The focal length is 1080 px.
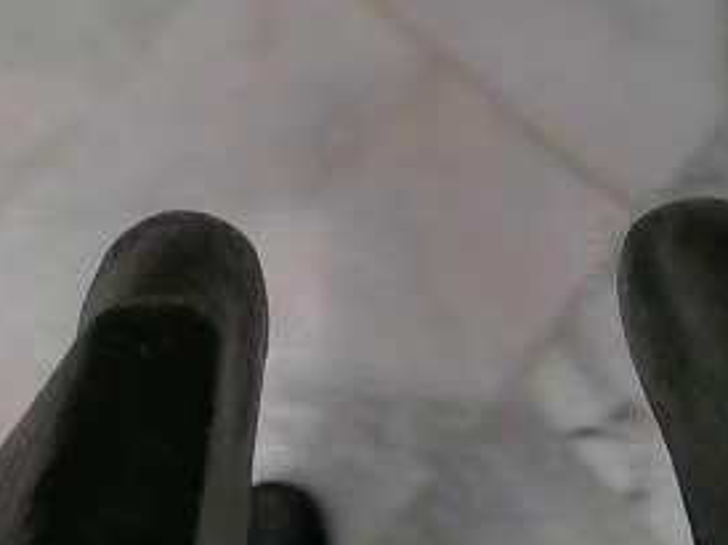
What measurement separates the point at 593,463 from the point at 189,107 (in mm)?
323

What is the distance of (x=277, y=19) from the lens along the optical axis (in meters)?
0.664

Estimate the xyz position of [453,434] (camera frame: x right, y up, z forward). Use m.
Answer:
(0.052, -0.095, 0.647)

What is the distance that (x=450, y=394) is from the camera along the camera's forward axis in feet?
2.129

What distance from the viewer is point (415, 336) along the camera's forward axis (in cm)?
65.1

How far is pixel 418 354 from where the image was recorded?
0.650 m

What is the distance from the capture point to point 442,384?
649 mm

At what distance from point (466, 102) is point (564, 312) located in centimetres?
14.1

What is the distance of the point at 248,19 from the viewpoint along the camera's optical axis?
0.663m

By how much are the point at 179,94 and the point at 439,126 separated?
162 mm

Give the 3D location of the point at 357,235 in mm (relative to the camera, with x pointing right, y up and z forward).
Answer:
(-5, 23, 653)

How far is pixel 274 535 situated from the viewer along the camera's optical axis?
612mm

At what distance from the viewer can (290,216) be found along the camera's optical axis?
2.135ft

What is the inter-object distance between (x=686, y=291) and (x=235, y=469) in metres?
0.040

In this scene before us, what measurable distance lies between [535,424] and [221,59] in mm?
291

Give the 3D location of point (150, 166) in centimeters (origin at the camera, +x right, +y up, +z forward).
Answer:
(-13.1, 6.5, 64.9)

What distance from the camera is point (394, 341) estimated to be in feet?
2.131

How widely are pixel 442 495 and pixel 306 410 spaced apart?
0.094m
